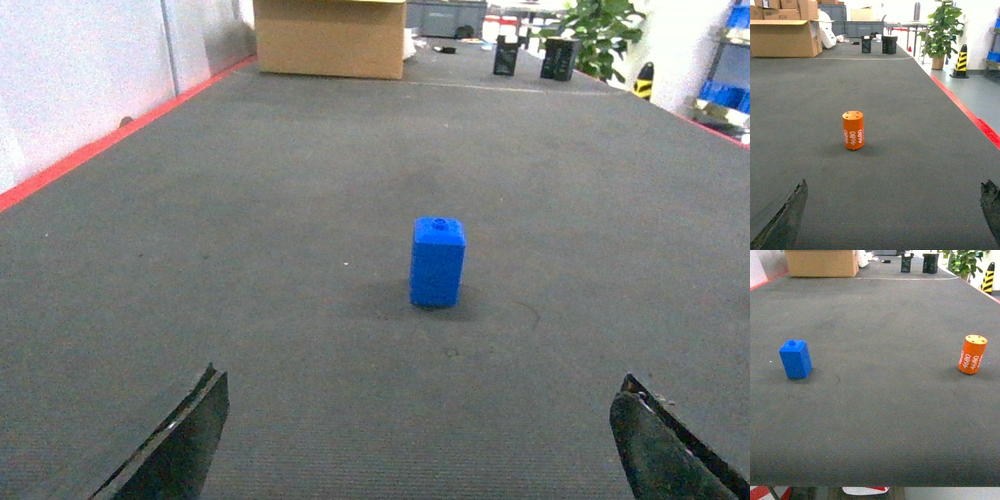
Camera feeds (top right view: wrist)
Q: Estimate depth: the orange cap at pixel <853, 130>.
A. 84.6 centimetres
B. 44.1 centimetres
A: B
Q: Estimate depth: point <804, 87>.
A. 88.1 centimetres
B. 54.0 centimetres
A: A
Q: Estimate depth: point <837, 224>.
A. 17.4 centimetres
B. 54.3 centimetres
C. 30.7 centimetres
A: C
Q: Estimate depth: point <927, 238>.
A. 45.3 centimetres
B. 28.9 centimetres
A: B
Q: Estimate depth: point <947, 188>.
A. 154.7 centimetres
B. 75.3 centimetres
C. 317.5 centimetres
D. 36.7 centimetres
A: D
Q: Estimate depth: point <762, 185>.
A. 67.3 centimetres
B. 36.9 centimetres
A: B
